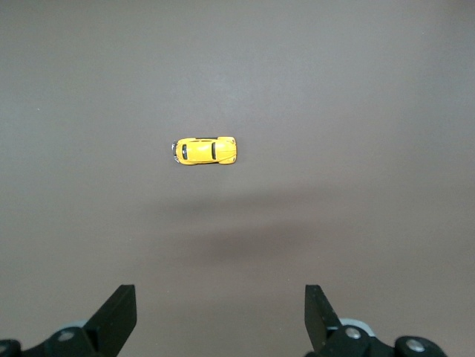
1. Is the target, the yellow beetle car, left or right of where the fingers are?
Left.
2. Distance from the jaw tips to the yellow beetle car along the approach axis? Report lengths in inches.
13.1 inches.
